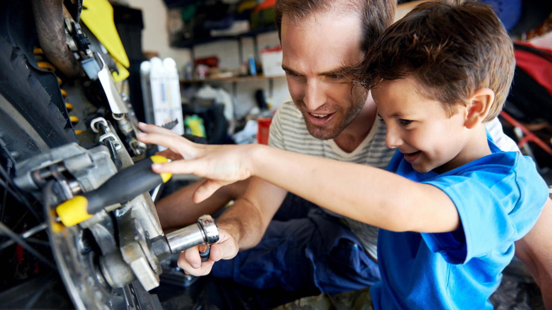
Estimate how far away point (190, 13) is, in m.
3.256
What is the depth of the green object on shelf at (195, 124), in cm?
259.8
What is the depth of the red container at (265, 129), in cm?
215.0
